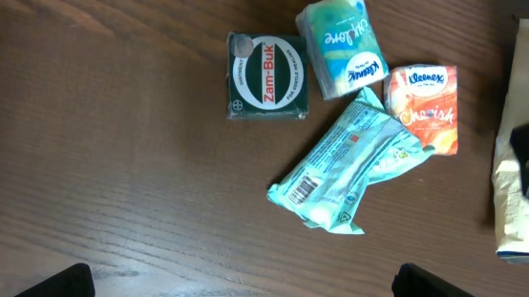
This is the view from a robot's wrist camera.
Operator: To slide the teal wrapper at x=368, y=151 away from the centre of the photo, which side of it should you push on, right or left?
Robot: left
Operator: Fill the blank with left or right so the sentence is incorrect for the camera view: 'The gripper is not to the ___ of the teal wrapper at x=368, y=151.'
Robot: left
